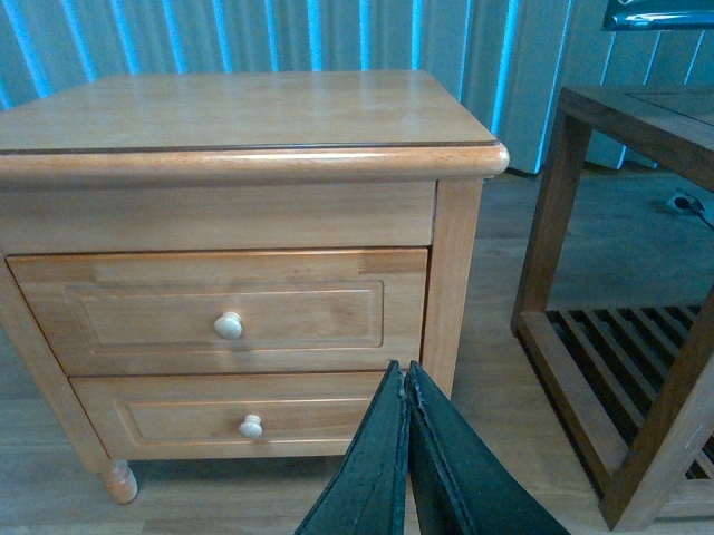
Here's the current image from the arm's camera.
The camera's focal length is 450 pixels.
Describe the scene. A light wooden cabinet with two visible drawers stands on a plank-like floor, next to a darker wooden table with a slatted lower shelf. A bright blue, vertically striped surface is behind them. A dark pointed shape rises from the bottom edge of the view.
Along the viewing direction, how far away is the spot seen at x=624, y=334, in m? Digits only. 0.799
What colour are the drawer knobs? The drawer knobs are white.
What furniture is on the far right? A dark wooden table
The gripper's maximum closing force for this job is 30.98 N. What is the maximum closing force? The maximum closing force is 30.98 N.
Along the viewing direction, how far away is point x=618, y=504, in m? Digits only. 0.550
